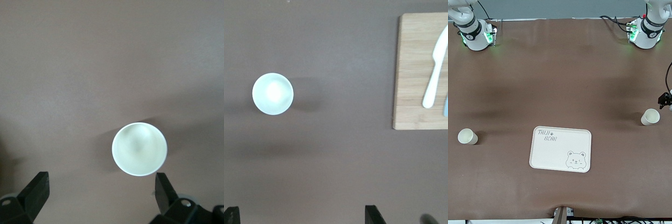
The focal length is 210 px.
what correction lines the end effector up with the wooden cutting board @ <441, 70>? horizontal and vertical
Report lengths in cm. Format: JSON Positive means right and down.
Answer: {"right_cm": 27.7, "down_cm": -15.5}
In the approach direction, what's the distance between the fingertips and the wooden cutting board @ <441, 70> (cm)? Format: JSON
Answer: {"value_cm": 29.6}
